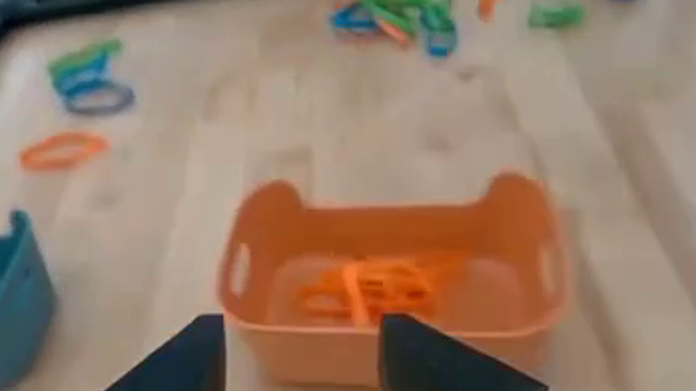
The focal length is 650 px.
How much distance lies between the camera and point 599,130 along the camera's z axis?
44.6 centimetres

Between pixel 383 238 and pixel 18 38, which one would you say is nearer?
pixel 383 238

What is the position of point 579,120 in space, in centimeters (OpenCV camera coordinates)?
(14.8, -4.8, 45.5)

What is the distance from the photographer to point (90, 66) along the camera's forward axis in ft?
1.942

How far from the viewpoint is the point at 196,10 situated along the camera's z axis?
0.658 m

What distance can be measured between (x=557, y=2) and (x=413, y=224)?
299mm

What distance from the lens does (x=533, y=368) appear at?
0.300 meters

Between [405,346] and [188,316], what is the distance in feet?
0.948

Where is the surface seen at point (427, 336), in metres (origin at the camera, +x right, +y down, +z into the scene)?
(0.011, 0.021, 0.097)

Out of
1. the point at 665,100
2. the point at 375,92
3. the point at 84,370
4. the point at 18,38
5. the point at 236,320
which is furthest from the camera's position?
the point at 18,38

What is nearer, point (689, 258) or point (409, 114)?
point (689, 258)

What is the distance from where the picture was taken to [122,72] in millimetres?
584

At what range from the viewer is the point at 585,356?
32.1 centimetres

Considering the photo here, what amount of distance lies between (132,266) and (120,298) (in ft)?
0.087

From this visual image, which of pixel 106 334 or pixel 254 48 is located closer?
pixel 106 334

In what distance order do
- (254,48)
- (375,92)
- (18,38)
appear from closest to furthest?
1. (375,92)
2. (254,48)
3. (18,38)

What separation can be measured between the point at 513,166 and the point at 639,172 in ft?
0.228

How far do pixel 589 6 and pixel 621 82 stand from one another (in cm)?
11.0

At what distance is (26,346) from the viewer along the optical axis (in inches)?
13.25

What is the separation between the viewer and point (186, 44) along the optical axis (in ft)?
1.993

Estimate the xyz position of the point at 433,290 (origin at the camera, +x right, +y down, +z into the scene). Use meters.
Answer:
(0.043, 0.049, 0.343)

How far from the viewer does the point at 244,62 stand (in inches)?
22.45

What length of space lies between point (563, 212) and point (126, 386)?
0.353 meters
